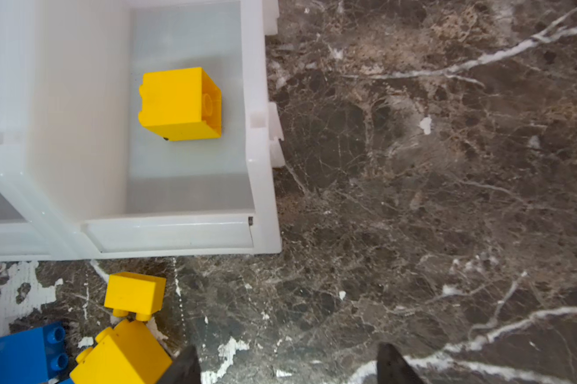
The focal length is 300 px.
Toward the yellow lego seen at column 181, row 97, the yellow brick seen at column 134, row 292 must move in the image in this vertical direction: up.
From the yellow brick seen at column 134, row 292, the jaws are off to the right as seen in the photo.
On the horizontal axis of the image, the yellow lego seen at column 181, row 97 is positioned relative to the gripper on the left.
